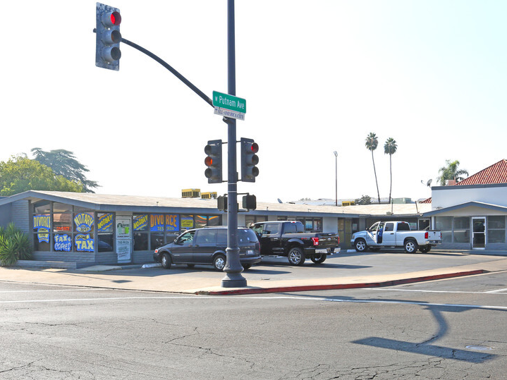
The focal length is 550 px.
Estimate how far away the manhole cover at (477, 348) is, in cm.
780.5
